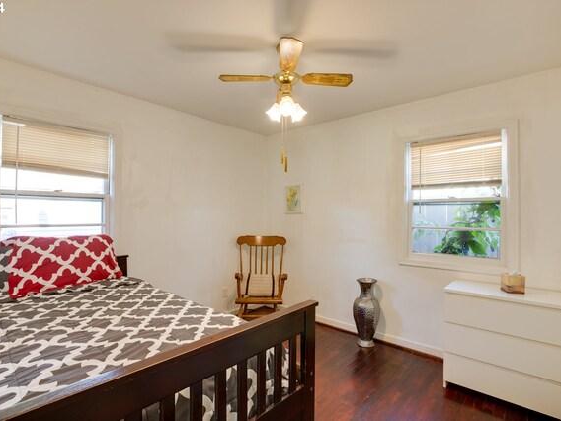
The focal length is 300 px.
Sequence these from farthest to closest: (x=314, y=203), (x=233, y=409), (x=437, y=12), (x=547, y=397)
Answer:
1. (x=314, y=203)
2. (x=547, y=397)
3. (x=437, y=12)
4. (x=233, y=409)

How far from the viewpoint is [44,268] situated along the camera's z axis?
2047 millimetres

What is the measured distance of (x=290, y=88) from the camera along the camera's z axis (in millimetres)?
2011

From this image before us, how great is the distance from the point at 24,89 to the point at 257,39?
1.89 metres

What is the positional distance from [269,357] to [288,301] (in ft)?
8.87

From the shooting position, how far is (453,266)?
2.74 meters

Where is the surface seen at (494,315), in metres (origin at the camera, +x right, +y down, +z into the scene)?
(1.55, 0.76, 2.18)

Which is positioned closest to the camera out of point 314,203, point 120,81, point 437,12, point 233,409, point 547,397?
point 233,409

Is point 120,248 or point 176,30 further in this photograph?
point 120,248

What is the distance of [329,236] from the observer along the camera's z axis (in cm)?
359

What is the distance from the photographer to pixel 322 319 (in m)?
3.61

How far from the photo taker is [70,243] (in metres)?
2.23

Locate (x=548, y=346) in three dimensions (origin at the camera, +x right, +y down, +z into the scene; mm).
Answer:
(1767, 895, 1991)

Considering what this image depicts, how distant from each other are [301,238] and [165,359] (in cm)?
305

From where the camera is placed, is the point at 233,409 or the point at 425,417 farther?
the point at 425,417

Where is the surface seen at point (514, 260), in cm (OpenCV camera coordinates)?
(191, 41, 247)

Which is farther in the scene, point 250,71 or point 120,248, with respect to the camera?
point 120,248

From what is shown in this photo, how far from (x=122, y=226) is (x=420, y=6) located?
2.87 meters

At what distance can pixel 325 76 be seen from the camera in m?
1.89

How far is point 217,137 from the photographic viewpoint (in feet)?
12.2

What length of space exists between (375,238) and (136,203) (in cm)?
250

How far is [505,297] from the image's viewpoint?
2142 millimetres

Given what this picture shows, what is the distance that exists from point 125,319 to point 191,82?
6.38 ft
